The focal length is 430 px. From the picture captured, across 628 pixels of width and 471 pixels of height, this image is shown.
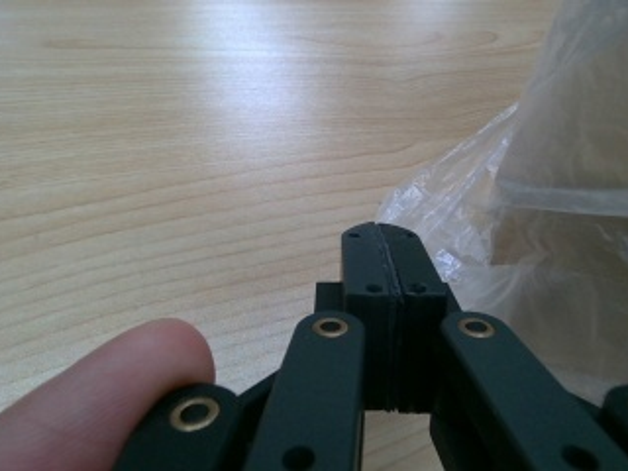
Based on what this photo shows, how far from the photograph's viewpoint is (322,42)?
23.7cm

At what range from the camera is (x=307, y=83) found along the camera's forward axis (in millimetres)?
211

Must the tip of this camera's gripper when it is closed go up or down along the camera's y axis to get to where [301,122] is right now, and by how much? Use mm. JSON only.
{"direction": "up", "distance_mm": 58}

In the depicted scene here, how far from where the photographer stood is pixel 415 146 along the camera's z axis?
19.1 cm

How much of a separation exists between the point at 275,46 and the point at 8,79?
121 millimetres

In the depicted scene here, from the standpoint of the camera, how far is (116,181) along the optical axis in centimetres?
15.9

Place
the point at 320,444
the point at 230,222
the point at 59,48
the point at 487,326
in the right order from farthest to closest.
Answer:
the point at 59,48, the point at 230,222, the point at 487,326, the point at 320,444

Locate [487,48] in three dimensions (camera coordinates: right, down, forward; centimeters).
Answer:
(10.9, -11.7, 25.9)

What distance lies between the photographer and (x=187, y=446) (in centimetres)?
5.2

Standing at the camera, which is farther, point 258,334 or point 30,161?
point 30,161

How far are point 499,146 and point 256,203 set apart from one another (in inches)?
4.68

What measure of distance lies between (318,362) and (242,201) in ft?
0.35

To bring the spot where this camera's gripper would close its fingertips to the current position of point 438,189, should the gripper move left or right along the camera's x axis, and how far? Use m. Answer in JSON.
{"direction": "right", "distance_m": 0.036}

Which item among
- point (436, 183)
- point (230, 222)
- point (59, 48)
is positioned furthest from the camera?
point (59, 48)

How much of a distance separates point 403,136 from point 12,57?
6.97 inches

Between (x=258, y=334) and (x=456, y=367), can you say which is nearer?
(x=456, y=367)

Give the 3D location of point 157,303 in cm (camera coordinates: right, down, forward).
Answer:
(-4.7, 2.1, 13.2)

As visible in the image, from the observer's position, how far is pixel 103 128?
0.17 meters

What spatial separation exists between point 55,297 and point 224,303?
49 millimetres

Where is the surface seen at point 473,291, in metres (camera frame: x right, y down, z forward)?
(0.056, 0.020, 0.146)

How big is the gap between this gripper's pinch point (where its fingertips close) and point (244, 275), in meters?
0.05

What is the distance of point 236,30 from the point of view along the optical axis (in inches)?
9.16

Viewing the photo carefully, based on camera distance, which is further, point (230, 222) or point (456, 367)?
point (230, 222)

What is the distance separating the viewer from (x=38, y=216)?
0.15 m

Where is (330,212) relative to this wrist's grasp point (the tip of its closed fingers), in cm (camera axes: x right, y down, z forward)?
(-1.0, -1.6, 4.9)

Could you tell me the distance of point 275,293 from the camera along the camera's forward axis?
5.47 inches

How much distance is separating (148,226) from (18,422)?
104 millimetres
